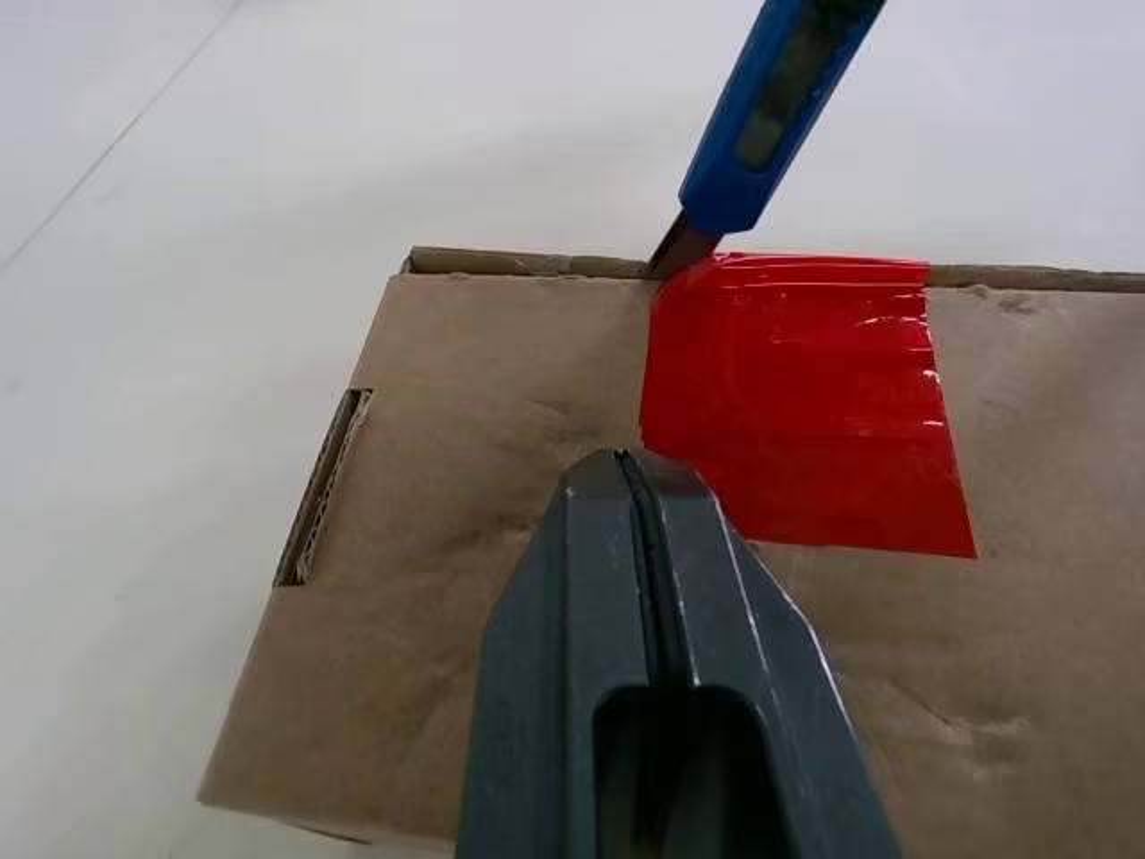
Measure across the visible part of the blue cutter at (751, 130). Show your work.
Actual span: about 1.4 cm
Edges: (715, 109), (795, 156)
Span in the image = sqrt((795 - 715)^2 + (156 - 109)^2) = 93 px
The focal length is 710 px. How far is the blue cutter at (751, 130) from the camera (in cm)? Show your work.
Depth = focal length * actual span / span in the image = 710 * 1.4 / 93 = 10.7 cm
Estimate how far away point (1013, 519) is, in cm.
10.1
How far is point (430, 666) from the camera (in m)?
0.090
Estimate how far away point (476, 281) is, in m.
0.134
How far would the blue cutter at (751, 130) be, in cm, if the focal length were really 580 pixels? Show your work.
Depth = focal length * actual span / span in the image = 580 * 1.4 / 93 = 8.7 cm
